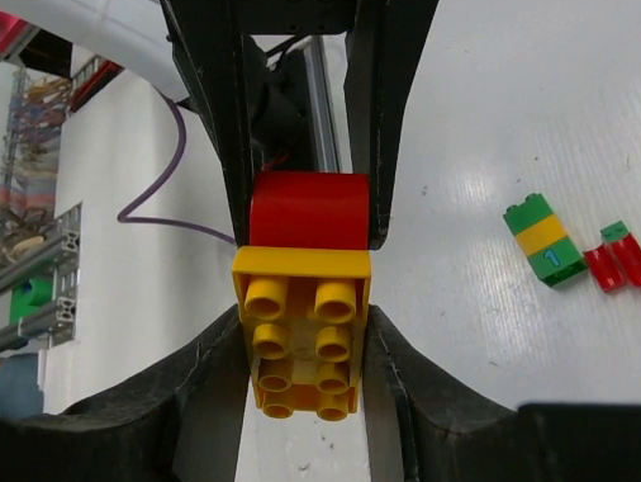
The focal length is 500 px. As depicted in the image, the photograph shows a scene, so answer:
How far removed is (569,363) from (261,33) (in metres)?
0.310

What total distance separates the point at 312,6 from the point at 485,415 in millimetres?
137

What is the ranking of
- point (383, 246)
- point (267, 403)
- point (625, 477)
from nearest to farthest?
point (625, 477), point (267, 403), point (383, 246)

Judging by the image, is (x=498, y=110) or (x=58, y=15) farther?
(x=498, y=110)

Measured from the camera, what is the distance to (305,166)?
545mm

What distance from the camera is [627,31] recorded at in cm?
38.2

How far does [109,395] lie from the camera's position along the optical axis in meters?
0.081

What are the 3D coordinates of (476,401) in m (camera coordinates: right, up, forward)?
(0.025, -0.025, 0.077)

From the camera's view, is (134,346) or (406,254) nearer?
(406,254)

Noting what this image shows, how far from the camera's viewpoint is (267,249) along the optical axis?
12.3cm

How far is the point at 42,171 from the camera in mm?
2136

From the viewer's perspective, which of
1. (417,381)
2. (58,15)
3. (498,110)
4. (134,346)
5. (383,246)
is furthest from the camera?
(134,346)

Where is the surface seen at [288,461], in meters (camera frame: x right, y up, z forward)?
(-0.031, -0.211, 0.471)

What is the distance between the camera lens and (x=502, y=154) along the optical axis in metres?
0.420

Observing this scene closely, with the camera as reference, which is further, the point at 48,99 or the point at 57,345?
the point at 48,99

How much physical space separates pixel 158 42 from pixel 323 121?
192mm

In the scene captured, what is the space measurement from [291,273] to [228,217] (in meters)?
0.521

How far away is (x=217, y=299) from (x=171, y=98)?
0.246 meters

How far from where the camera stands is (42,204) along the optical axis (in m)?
2.047

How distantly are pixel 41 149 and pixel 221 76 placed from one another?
7.960ft

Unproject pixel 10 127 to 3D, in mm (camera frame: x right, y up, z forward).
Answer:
(-1375, 503, 2211)

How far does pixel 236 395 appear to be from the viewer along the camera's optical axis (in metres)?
0.118

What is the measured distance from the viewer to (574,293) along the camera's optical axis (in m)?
0.359
